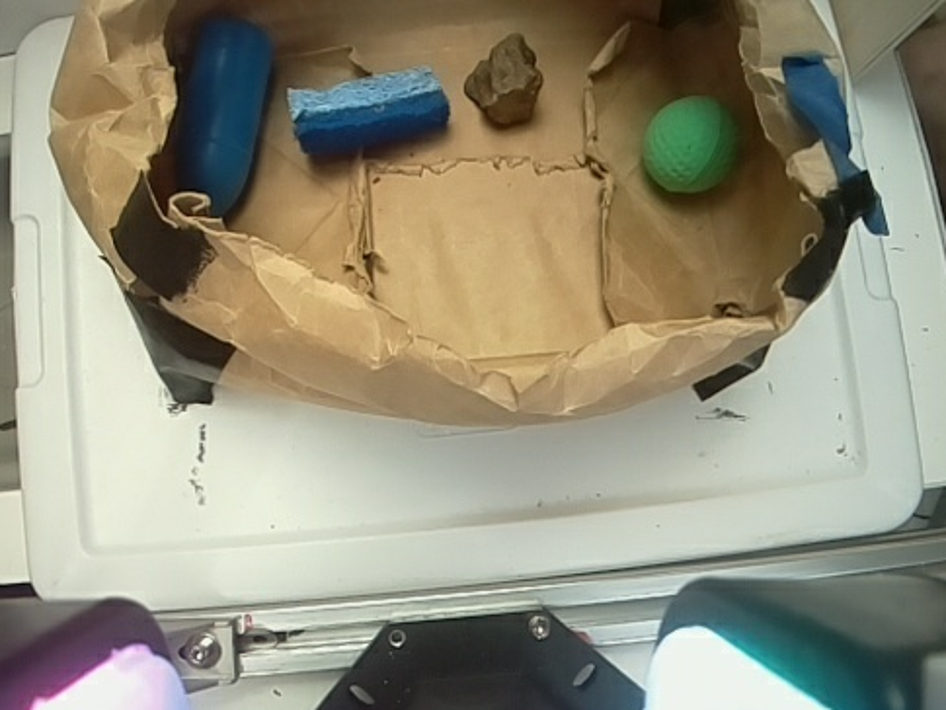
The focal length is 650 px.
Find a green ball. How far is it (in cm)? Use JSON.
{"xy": [691, 135], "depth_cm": 25.7}
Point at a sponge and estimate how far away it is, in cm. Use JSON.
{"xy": [354, 116], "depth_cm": 26.2}
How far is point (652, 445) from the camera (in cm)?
28.0
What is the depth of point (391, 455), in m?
0.28
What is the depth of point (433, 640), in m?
0.26
